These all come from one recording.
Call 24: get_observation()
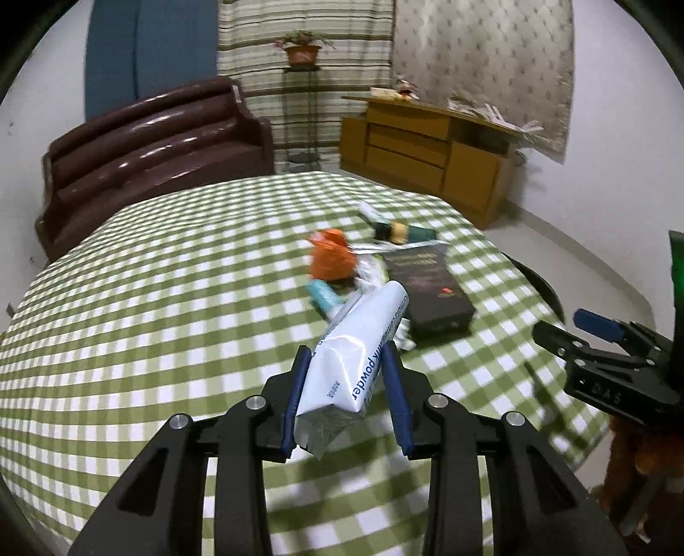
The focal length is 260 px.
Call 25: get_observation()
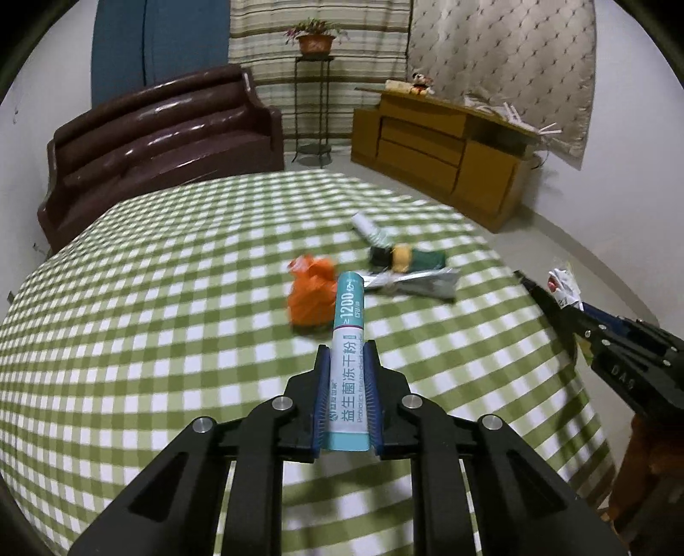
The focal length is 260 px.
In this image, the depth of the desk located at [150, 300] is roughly 192 mm.
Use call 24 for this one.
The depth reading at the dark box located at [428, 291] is 181 mm.
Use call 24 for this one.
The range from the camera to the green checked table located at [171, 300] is 204 mm.
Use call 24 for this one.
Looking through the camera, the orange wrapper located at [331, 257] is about 199 mm away.
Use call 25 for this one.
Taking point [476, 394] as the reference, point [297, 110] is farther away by 1528 mm.
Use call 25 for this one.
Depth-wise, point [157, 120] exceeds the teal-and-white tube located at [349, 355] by 1121 mm.
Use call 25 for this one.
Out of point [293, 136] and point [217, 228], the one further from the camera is point [293, 136].
